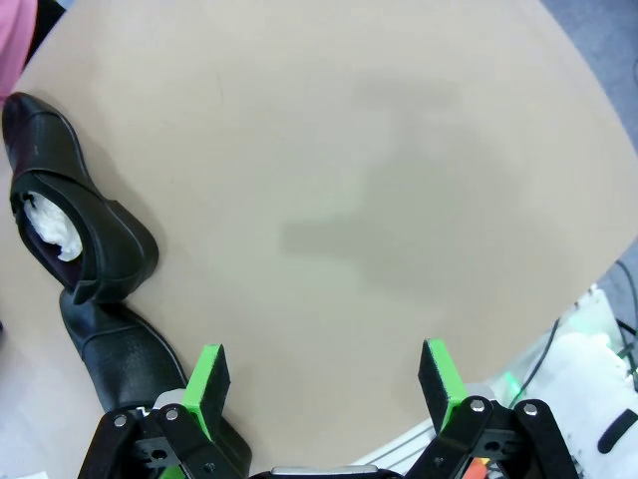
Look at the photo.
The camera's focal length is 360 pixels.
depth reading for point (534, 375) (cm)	42.3
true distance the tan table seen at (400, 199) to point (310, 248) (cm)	8.6
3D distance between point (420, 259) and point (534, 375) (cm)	30.2
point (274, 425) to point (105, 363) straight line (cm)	18.2
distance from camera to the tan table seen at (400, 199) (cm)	29.2
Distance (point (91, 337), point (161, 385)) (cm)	8.4
